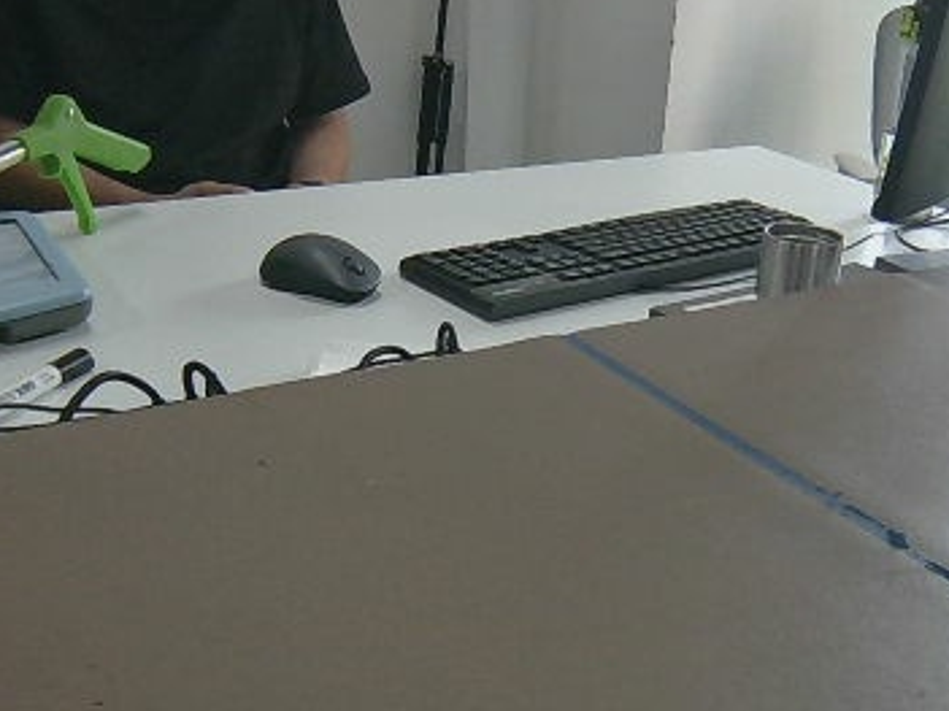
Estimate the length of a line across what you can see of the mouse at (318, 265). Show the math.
Physical size ≈ 9.5 cm
Opposite edges: (265, 255), (379, 277)
Apparent size = √((379 − 265)² + (277 − 255)²) = 116 px
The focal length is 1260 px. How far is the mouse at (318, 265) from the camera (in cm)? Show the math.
Distance from the camera = focal length × physical size ÷ apparent size = 1260 × 9.5 ÷ 116 = 103.2 cm
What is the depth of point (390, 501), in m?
0.544
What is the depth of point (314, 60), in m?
1.666
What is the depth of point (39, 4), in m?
1.476
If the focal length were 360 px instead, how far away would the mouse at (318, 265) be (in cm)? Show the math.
Distance from the camera = focal length × physical size ÷ apparent size = 360 × 9.5 ÷ 116 = 29.5 cm
